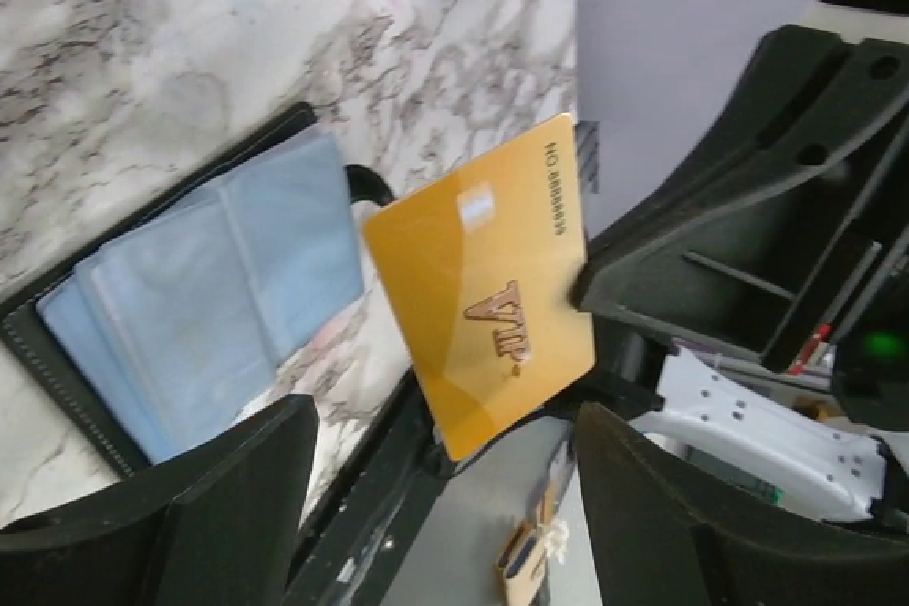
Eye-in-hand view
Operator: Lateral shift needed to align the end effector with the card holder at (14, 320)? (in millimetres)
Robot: left 130mm
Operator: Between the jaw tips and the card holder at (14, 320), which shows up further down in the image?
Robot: the jaw tips
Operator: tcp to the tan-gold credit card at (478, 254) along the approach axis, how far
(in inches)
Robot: 1.0in
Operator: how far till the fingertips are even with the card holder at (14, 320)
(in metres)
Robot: 0.042m
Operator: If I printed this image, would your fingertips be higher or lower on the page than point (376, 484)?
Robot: higher
